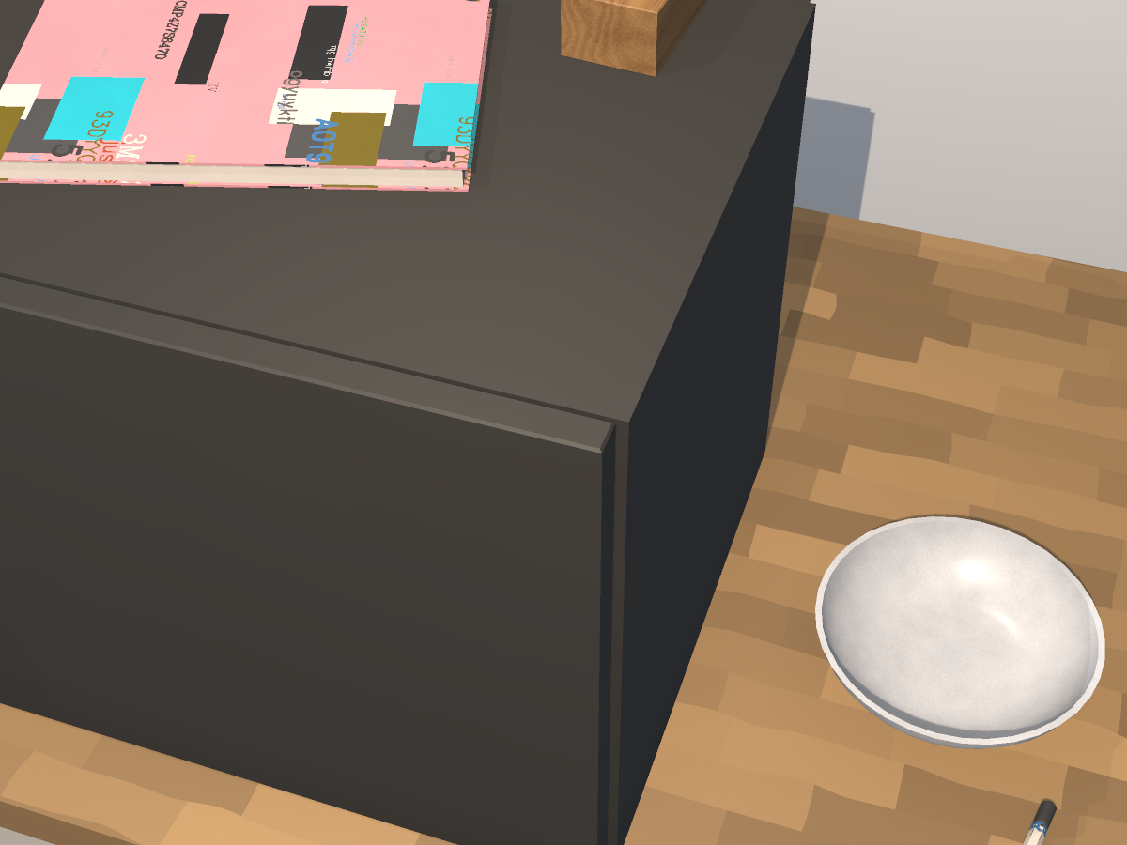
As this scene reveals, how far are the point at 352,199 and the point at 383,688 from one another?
0.636 ft

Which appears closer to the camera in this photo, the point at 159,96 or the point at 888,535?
the point at 159,96

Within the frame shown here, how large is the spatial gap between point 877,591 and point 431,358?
346mm

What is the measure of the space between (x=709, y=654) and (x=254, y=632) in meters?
0.241

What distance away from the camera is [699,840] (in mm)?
726

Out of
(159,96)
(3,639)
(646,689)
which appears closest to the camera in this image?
(159,96)

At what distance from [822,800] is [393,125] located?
1.165ft

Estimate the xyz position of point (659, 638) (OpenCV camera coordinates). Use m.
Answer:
(0.040, 0.090, 0.688)

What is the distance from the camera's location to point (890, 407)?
0.916 m

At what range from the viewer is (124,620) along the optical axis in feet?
2.248

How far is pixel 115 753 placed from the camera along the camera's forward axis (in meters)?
0.761

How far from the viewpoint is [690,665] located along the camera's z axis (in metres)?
0.793

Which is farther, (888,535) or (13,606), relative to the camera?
(888,535)

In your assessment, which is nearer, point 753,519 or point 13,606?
point 13,606

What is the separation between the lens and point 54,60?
0.653 m

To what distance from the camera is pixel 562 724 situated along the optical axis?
2.063ft

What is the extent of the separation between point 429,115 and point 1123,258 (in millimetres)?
907

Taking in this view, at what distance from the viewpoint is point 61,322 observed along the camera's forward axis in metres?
0.561

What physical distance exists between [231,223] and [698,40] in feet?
0.695

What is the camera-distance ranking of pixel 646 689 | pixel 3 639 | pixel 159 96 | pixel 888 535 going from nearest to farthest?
pixel 159 96 < pixel 646 689 < pixel 3 639 < pixel 888 535

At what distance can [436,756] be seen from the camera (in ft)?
2.219

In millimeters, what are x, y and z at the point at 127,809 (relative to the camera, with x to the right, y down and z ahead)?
(-196, 174, 740)

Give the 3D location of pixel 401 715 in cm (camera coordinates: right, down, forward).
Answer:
(-6.5, 11.8, 66.4)
